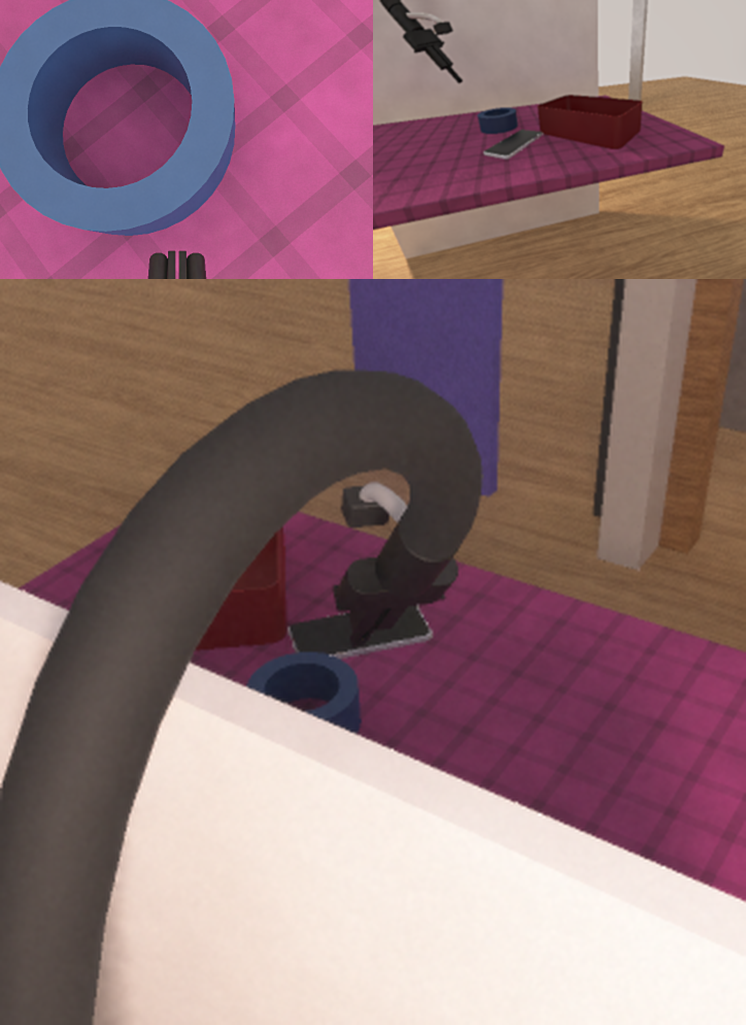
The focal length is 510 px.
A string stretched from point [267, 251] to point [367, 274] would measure 4.9 cm.
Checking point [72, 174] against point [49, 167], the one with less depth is point [49, 167].
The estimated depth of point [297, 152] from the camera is 26.5 cm.
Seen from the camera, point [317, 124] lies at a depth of 26.7 cm.
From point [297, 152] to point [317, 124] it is 1.8 cm.
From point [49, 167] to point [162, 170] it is 5.1 cm.
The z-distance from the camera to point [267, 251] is 25.6 cm.
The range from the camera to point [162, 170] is 22.1 cm.
